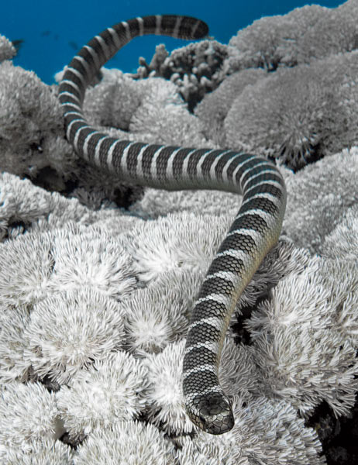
| nearer to lens (the white coral at (72,332) / the branching coral at (188,68)) | the white coral |
| estimated depth of the point at (122,99) | 1138 mm |
| the point at (184,139) depth value | 1068 mm |
| the point at (258,218) z-depth | 661 mm |
| the point at (56,177) distance to camera | 989 mm |
